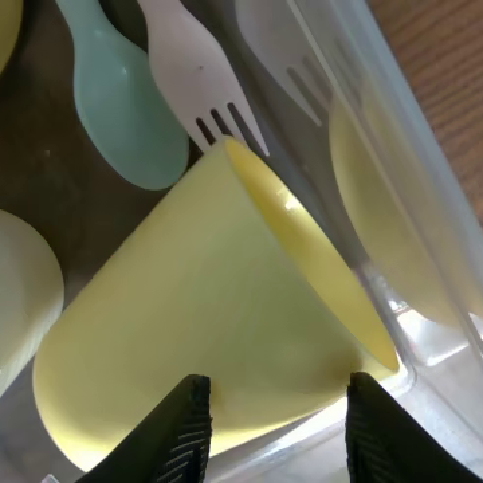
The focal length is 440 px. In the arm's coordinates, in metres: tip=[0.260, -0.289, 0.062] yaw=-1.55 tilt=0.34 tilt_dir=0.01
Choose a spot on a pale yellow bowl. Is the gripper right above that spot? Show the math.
Pale yellow bowl: at (224, 299)
Spot straight below the gripper: (264, 310)
Gap right in the picture: about -0.009 m
Gap up in the picture: about 0.020 m
Picture right, in the arm's axes = (cos(yaw), sin(yaw)) = (cos(-1.55), sin(-1.55)) = (0.021, -1.000)
Picture up, in the arm's axes = (-sin(yaw), cos(yaw)) = (1.000, 0.021)
Move = gap right * picture right + gap up * picture up = -0.009 * (0.021, -1.000) + 0.020 * (1.000, 0.021) = (0.020, 0.009) m
Goal = tip + move = (0.260, -0.289) + (0.020, 0.009) = (0.280, -0.280) m
Distance to move = sqrt(0.020^2 + 0.009^2) = 0.022 m
Lined up (within 0.02 m)? 0.022 >= 0.02, so no
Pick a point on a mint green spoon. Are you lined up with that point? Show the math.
Mint green spoon: at (134, 129)
Spot straight below the gripper: (264, 310)
Gap right in the picture: about -0.044 m
Gap up in the picture: about 0.065 m
Picture right, in the arm's axes = (cos(yaw), sin(yaw)) = (cos(-1.55), sin(-1.55)) = (0.021, -1.000)
Picture up, in the arm's axes = (-sin(yaw), cos(yaw)) = (1.000, 0.021)
Move = gap right * picture right + gap up * picture up = -0.044 * (0.021, -1.000) + 0.065 * (1.000, 0.021) = (0.064, 0.045) m
Goal = tip + move = (0.260, -0.289) + (0.064, 0.045) = (0.324, -0.244) m
Distance to move = sqrt(0.064^2 + 0.045^2) = 0.078 m
Lined up (within 0.02 m)? 0.078 >= 0.02, so no
